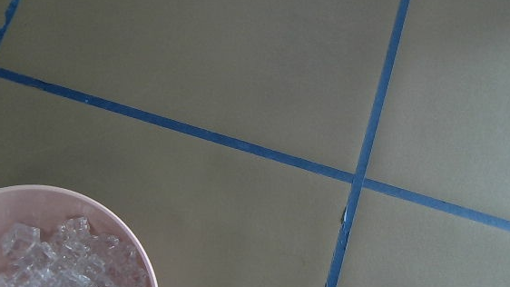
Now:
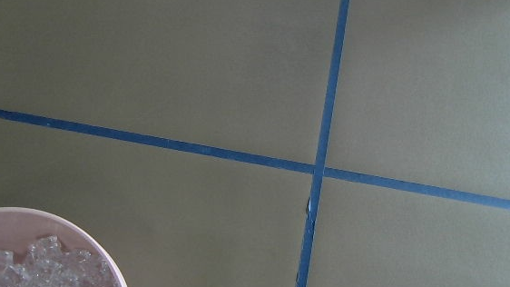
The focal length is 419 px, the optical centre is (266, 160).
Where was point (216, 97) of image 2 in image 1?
[260, 92]
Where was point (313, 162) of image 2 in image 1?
[353, 171]
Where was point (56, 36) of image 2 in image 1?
[103, 11]
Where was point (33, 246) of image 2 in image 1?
[62, 226]
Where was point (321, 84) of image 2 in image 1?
[370, 91]
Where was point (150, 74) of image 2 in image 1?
[195, 61]
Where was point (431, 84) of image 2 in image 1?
[484, 103]
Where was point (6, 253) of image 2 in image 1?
[34, 230]
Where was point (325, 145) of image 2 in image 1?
[367, 155]
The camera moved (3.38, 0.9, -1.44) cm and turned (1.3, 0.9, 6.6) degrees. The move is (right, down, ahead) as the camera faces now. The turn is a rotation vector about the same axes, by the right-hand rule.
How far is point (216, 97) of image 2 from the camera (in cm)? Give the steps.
Match in image 1: (260, 92)
Lens distortion: small
Without the rotation = (260, 92) rotated by (-1.3, -0.9, -6.6) degrees = (246, 103)
Shift in x = 246 - 216 = 30 px
Pixels from centre = 246 - 266 = -20 px
Depth = (focal length * move right - pixels from centre * move ahead) / shift = (419 * 3.38 - (-20) * (-1.44)) / 30 = (1416.22 - 28.8) / 30 = 1387.42 / 30 = 46.2 cm
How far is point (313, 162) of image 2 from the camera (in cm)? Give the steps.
Match in image 1: (353, 171)
Lens distortion: small
Without the rotation = (353, 171) rotated by (-1.3, -0.9, -6.6) degrees = (347, 171)
Shift in x = 347 - 313 = 34 px
Pixels from centre = 347 - 266 = 81 px
Depth = (focal length * move right - pixels from centre * move ahead) / shift = (419 * 3.38 - 81 * (-1.44)) / 34 = (1416.22 - (-116.64)) / 34 = 1532.86 / 34 = 45.1 cm
